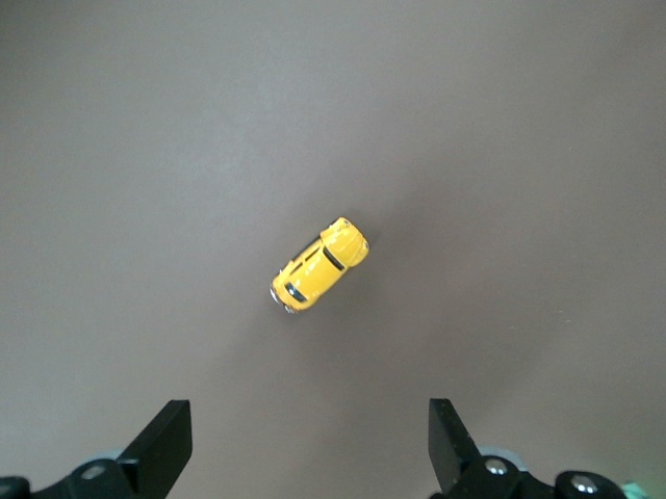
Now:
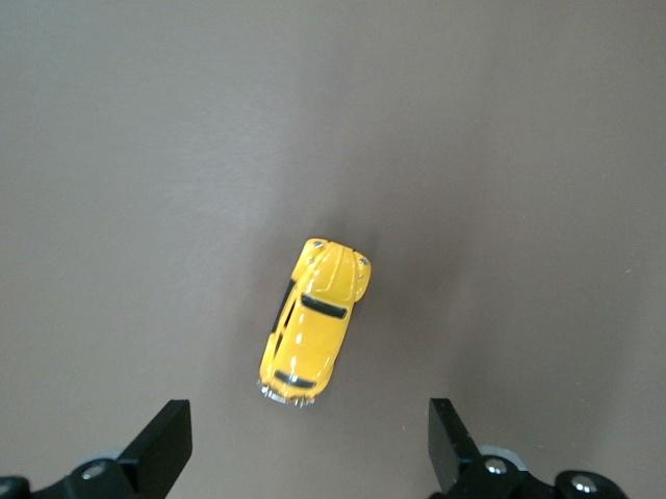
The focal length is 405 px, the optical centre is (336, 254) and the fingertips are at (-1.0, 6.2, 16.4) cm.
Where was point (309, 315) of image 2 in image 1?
[323, 260]
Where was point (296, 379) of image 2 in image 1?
[294, 293]
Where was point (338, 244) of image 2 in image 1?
[356, 228]
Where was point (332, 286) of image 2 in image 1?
[343, 250]
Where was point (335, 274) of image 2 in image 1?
[347, 245]
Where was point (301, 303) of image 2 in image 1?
[322, 251]
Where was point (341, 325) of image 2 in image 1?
[338, 274]
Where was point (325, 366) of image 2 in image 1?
[316, 292]
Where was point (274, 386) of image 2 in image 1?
[278, 291]
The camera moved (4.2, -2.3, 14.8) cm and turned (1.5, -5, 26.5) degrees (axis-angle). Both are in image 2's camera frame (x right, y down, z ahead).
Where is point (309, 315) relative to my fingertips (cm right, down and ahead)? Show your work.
Match in image 1: (323, 260)
Lens distortion: small
Without the rotation = (323, 260) rotated by (-1.5, 5, -26.5) degrees = (364, 267)
Shift in x = 364 − 309 = 55 px
Pixels from centre = 364 − 336 = 28 px
Depth = (focal length × move right − pixels from centre × move ahead) ÷ shift = (405 × 4.2 − 28 × 14.8) ÷ 55 = (1701 − 414.4) ÷ 55 = 1286.6 ÷ 55 = 23.4 cm
Right of the camera = (x − centre x) × depth ÷ focal length = (309 − 336) × 23.4 ÷ 405 = -1.6 cm
Down from the camera = (y − centre y) × depth ÷ focal length = (315 − 254) × 23.4 ÷ 405 = 3.5 cm
From the fingertips = (right, down, depth) − fingertips = (-1.6, 3.5, 23.4) − (-1.0, 6.2, 16.4) = (-0.6, -2.7, 7.0) cm
Is that point where the fingertips would close? no
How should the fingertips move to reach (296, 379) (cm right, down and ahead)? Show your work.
Match in image 1: (294, 293)
Lens distortion: small
Without the rotation = (294, 293) rotated by (-1.5, 5, -26.5) degrees = (352, 310)
Shift in y = 310 − 379 = -69 px
Pixels from centre = 310 − 254 = 56 px
Depth = (focal length × move down − pixels from centre × move ahead) ÷ shift = (405 × (-2.3) − 56 × 14.8) ÷ (-69) = (-931.5 − 828.8) ÷ (-69) = -1760.3 ÷ (-69) = 25.5 cm
Right of the camera = (x − centre x) × depth ÷ focal length = (296 − 336) × 25.5 ÷ 405 = -2.5 cm
Down from the camera = (y − centre y) × depth ÷ focal length = (379 − 254) × 25.5 ÷ 405 = 7.9 cm
From the fingertips = (right, down, depth) − fingertips = (-2.5, 7.9, 25.5) − (-1.0, 6.2, 16.4) = (-1.5, 1.7, 9.1) cm
Is that point where the fingertips would close? no
